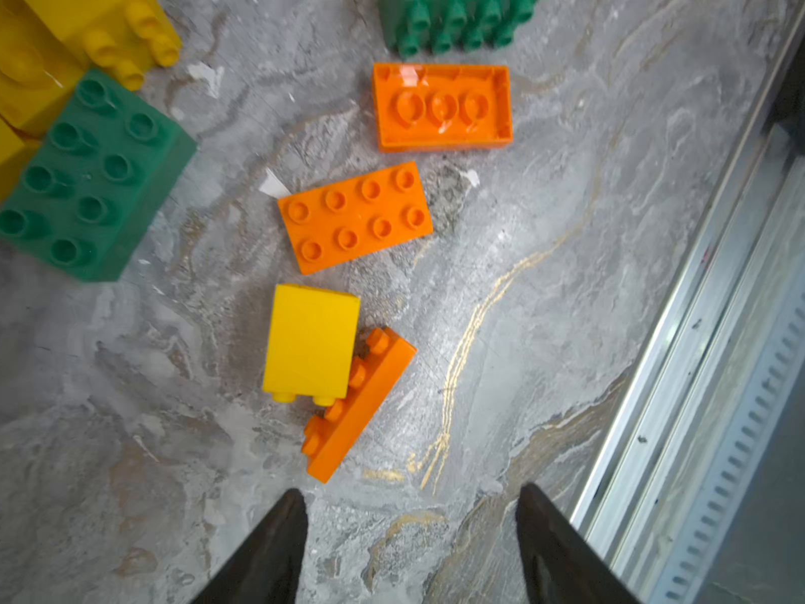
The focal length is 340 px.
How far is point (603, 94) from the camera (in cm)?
18.7
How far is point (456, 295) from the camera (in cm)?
17.7
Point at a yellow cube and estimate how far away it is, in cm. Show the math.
Pixel: (315, 315)
Endpoints: (304, 394), (318, 289)
Size in pixels = sqrt((318 - 304)^2 + (394 - 289)^2) = 106 px
True size: about 3.9 cm
Depth = focal length * true size / size in pixels = 340 * 3.9 / 106 = 12.5 cm
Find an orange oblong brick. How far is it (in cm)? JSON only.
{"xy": [331, 433], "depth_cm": 13.8}
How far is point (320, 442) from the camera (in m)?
0.14
